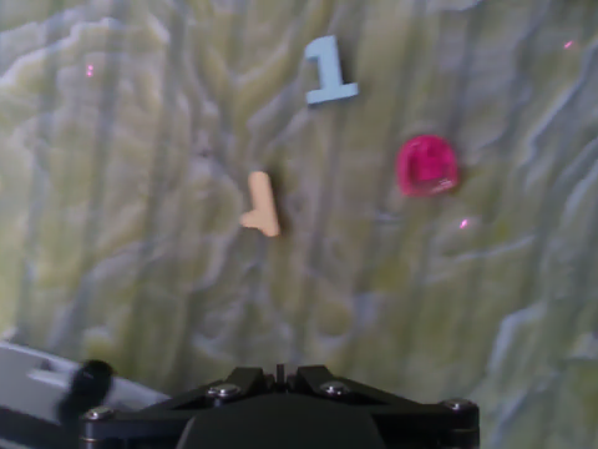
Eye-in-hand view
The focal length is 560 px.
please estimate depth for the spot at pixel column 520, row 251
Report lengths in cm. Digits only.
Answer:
41.7
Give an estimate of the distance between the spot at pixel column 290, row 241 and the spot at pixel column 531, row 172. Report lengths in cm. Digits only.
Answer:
18.0
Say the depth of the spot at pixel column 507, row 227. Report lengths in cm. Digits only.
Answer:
41.4
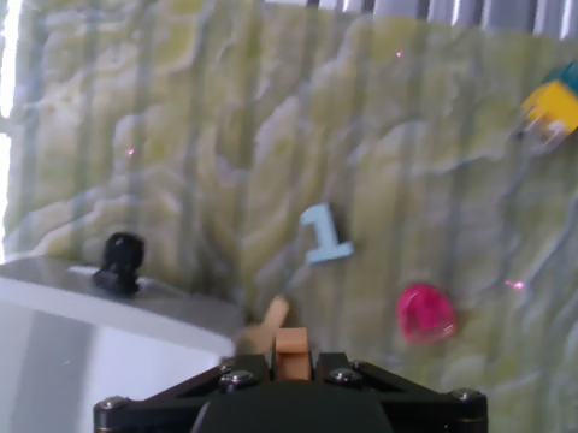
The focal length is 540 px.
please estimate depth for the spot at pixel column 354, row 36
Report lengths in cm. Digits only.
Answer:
39.5
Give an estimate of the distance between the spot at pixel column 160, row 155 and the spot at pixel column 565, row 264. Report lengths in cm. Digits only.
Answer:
31.2
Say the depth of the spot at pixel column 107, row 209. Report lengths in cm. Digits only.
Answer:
41.3
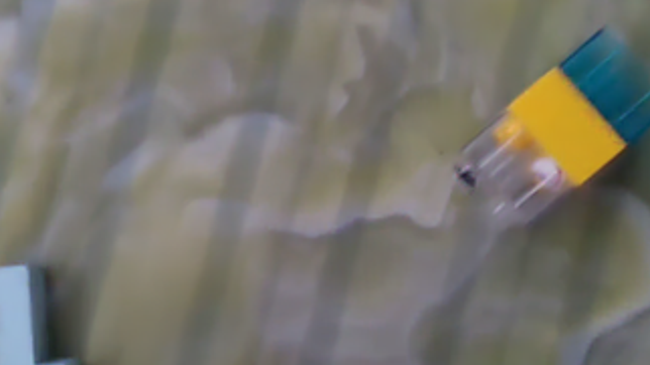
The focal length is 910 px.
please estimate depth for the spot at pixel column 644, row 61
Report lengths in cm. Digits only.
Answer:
30.8
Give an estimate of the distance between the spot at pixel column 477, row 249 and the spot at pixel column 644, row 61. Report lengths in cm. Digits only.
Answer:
8.5
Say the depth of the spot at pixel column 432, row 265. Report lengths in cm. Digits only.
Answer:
30.5
